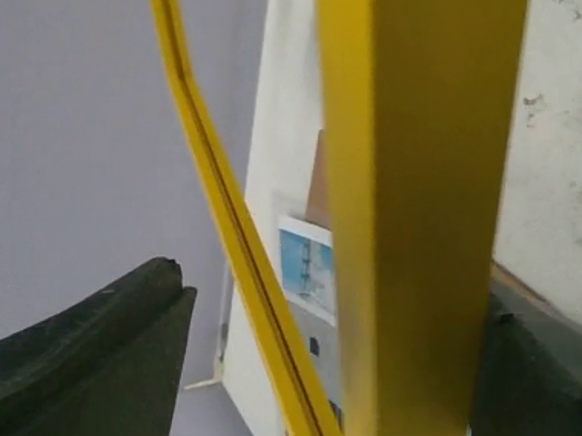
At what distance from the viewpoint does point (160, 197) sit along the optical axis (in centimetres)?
75.2

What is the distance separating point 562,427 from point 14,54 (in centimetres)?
61.8

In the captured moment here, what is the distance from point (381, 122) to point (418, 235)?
2.1 centimetres

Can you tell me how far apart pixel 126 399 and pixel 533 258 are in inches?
12.64

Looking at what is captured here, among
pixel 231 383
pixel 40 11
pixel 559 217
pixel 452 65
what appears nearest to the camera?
pixel 452 65

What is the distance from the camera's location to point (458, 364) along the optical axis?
119mm

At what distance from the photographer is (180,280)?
0.482 ft

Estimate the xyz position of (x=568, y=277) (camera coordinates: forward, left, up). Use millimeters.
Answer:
(363, -156, -33)

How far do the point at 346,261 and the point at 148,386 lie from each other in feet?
0.149

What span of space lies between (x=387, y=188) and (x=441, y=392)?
0.050 m

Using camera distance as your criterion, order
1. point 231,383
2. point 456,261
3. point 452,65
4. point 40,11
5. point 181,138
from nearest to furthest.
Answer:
point 452,65 < point 456,261 < point 40,11 < point 181,138 < point 231,383

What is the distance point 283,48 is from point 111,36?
16.2 centimetres

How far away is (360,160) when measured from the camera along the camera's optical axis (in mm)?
91

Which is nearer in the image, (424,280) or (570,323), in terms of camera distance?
(424,280)

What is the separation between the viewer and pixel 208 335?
0.898m

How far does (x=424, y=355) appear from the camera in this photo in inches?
4.51

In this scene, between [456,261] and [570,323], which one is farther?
[570,323]

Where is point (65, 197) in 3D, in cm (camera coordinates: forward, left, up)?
(69.7, 22.9, 2.2)

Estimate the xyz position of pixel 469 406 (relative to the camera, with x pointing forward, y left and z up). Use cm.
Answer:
(12.8, -3.5, -3.7)

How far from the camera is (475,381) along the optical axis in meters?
0.124

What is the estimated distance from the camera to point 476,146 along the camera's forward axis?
0.296ft

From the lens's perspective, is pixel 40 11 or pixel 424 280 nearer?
pixel 424 280

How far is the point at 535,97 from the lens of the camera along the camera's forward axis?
368mm
